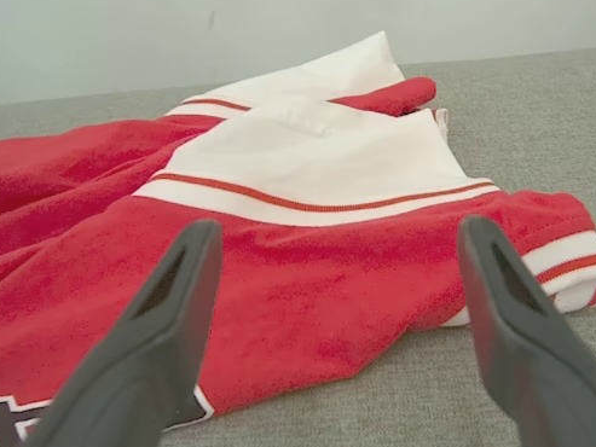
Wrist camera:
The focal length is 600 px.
Please determine how far apart pixel <524, 367> and pixel <19, 75> are.
[A] 67.6 centimetres [B] 260.3 centimetres [C] 132.6 centimetres [D] 34.4 centimetres
[A]
In this picture, how far from the camera is pixel <540, 392>?
[A] 15.5 centimetres [B] 7.4 centimetres
[B]
Out of pixel <18, 321> and pixel <493, 266>, which is closer in?
[A] pixel <493, 266> [B] pixel <18, 321>
[A]
So how far is pixel <18, 321> from pixel <493, 266>?
[A] 18.2 centimetres [B] 9.3 centimetres
[A]
Pick the farther one: pixel <524, 367> or pixel <19, 75>.
[A] pixel <19, 75> [B] pixel <524, 367>
[A]
What depth would a depth sensor at the camera report for pixel <468, 47>?
[A] 57.9 centimetres [B] 123.8 centimetres [C] 264.6 centimetres
[A]
